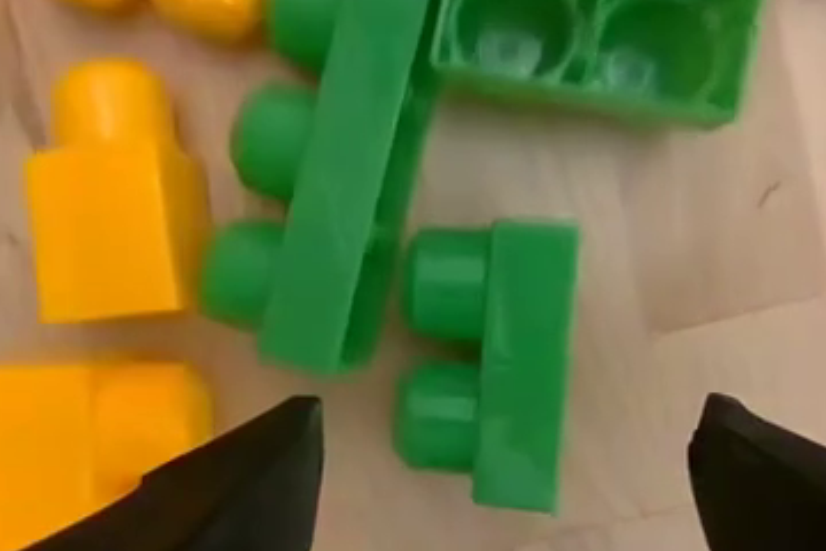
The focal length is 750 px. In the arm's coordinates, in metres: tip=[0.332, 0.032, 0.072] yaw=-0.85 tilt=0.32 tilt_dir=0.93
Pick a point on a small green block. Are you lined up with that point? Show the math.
Small green block: pixel (492, 363)
Going straight down, the gripper lands at: (508, 369)
Offset right in the image ≈ -0.004 m
Offset up in the image ≈ 0.002 m
Image right, in the arm's axes = (cos(yaw), sin(yaw)) = (cos(-0.85), sin(-0.85)) = (0.660, -0.751)
Image up, in the arm's axes = (-sin(yaw), cos(yaw)) = (0.751, 0.660)
Move = offset right × image right + offset up × image up = -0.004 × (0.660, -0.751) + 0.002 × (0.751, 0.660) = (-0.001, 0.004) m
Goal = tip + move = (0.332, 0.032) + (-0.001, 0.004) = (0.331, 0.036) m
Distance to move = √((-0.001)² + 0.004²) = 0.004 m
Lined up (within 0.02 m)? 0.004 < 0.02, so yes
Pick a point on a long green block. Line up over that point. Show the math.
Long green block: pixel (352, 118)
Going straight down, the gripper lands at: (508, 369)
Offset right in the image ≈ -0.032 m
Offset up in the image ≈ 0.052 m
Image right, in the arm's axes = (cos(yaw), sin(yaw)) = (cos(-0.85), sin(-0.85)) = (0.660, -0.751)
Image up, in the arm's axes = (-sin(yaw), cos(yaw)) = (0.751, 0.660)
Move = offset right × image right + offset up × image up = -0.032 × (0.660, -0.751) + 0.052 × (0.751, 0.660) = (0.018, 0.058) m
Goal = tip + move = (0.332, 0.032) + (0.018, 0.058) = (0.350, 0.090) m
Distance to move = √(0.018² + 0.058²) = 0.061 m
Already lined up (within 0.02 m)? 0.061 ≥ 0.02, so no
